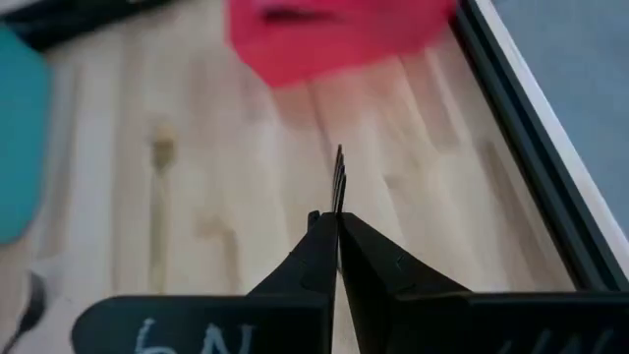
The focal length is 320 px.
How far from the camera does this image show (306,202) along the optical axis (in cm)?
26.4

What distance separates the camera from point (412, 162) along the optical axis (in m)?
0.254

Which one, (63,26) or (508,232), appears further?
(63,26)

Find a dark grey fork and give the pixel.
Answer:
(338,182)

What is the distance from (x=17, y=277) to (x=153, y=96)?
0.218m

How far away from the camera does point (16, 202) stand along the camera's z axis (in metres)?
0.301

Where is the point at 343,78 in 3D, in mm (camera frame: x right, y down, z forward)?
(28, -89, 295)

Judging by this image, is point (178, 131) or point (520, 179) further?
point (178, 131)

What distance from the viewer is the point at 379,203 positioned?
9.82 inches

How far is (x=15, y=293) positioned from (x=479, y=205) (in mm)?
417

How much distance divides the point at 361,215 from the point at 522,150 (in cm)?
12.7

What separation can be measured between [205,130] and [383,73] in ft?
0.580

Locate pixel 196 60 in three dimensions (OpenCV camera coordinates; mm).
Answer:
(-127, -124, 346)

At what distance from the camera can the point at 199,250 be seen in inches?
10.66

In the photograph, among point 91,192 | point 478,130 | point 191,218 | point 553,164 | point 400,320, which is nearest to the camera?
point 400,320

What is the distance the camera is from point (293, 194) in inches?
10.57

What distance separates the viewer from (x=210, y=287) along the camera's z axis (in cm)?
25.8

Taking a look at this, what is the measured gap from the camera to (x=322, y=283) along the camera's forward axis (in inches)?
2.42
